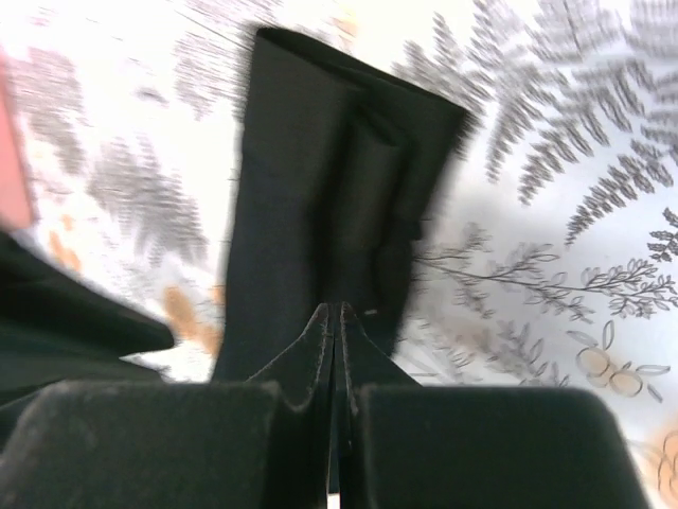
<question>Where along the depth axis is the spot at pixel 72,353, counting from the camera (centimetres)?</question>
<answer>Roughly 17cm.</answer>
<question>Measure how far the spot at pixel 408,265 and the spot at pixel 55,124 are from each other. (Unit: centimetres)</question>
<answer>About 33cm.</answer>
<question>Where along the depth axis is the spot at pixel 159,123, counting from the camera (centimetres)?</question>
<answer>Depth: 24cm.</answer>
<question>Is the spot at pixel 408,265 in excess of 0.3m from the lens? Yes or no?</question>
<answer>no</answer>
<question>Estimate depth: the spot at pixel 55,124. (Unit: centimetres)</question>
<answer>Around 33cm.</answer>
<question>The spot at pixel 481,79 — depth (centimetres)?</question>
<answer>Estimated at 13cm.</answer>
